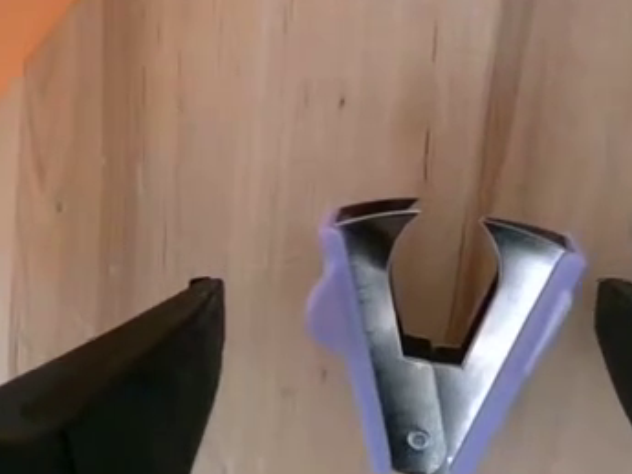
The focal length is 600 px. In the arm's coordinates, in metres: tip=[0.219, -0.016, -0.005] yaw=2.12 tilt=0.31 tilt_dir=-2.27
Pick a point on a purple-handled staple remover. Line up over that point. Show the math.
Purple-handled staple remover: at (435, 392)
Where the gripper would land: (419, 310)
Error right in the picture ≈ 0.003 m
Error up in the picture ≈ -0.009 m
Picture right, in the arm's axes = (cos(yaw), sin(yaw)) = (cos(2.12), sin(2.12)) = (-0.522, 0.853)
Picture up, in the arm's axes = (-sin(yaw), cos(yaw)) = (-0.853, -0.522)
Move = error right * picture right + error up * picture up = 0.003 * (-0.522, 0.853) + (-0.009) * (-0.853, -0.522) = (0.006, 0.007) m
Goal = tip + move = (0.219, -0.016) + (0.006, 0.007) = (0.225, -0.009) m
Length of the move = sqrt(0.006^2 + 0.007^2) = 0.009 m
Lined up already (within 0.02 m)? 0.009 < 0.02, so yes
